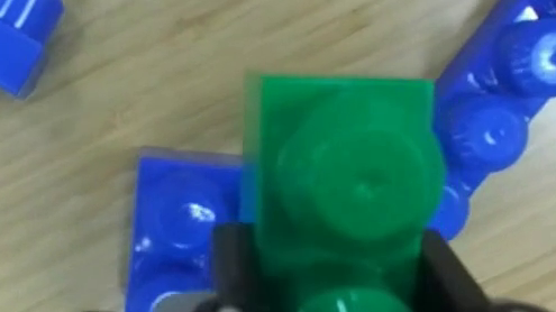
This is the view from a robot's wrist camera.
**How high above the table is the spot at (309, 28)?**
0.0 cm

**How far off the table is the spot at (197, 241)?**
5.6 cm

